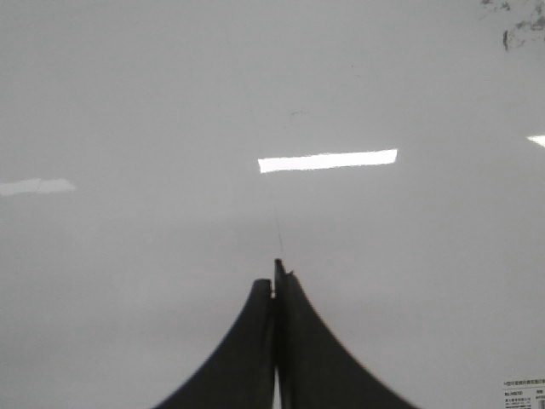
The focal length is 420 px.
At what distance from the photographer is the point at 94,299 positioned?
1.076 feet

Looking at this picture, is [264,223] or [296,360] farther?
[264,223]

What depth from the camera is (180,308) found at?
1.067 feet

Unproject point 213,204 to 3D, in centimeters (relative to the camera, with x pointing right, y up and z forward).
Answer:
(-4.3, -0.7, 32.0)

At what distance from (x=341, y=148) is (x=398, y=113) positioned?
4.8cm

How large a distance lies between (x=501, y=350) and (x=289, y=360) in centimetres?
29.7

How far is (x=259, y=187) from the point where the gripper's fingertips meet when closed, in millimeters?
205

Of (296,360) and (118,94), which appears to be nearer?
(296,360)

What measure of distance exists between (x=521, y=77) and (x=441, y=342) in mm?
203

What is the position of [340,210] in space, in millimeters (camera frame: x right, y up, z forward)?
(53, -12, 314)

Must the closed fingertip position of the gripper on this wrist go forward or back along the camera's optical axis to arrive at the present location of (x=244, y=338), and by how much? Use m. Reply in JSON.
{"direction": "back", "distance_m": 0.035}

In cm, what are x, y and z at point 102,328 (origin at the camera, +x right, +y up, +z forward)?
(-13.0, -10.4, 32.9)

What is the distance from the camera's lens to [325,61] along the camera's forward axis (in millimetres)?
314

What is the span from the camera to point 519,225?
308mm

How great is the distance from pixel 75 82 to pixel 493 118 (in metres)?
0.316

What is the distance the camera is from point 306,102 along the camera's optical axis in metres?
0.315

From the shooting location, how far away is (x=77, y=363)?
32.9 cm

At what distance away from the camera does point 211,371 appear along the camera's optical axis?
72 millimetres

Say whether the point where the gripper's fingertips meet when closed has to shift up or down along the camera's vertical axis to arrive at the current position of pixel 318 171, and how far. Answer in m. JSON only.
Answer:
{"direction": "up", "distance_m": 0.049}

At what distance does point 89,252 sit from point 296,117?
191 mm

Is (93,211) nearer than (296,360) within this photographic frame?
No

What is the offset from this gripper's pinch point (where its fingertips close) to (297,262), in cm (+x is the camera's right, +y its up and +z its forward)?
(1.8, -1.9, 20.1)

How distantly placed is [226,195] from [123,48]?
5.43 inches

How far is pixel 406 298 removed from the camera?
1.036ft

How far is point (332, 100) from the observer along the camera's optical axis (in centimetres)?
31.4
